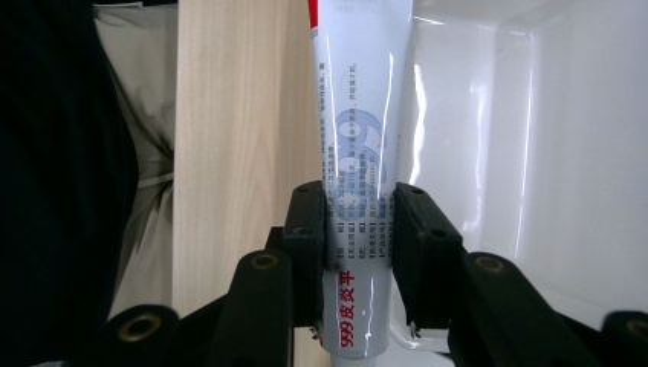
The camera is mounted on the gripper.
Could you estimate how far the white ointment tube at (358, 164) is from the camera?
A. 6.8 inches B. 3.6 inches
B. 3.6 inches
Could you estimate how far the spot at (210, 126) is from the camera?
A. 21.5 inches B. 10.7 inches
B. 10.7 inches
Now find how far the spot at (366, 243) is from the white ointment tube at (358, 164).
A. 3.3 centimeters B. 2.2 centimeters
B. 2.2 centimeters
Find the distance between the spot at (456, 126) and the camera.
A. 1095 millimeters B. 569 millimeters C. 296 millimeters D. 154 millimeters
C. 296 millimeters
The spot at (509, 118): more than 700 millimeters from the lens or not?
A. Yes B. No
B. No
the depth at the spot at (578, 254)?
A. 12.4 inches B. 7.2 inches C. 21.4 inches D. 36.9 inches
A. 12.4 inches
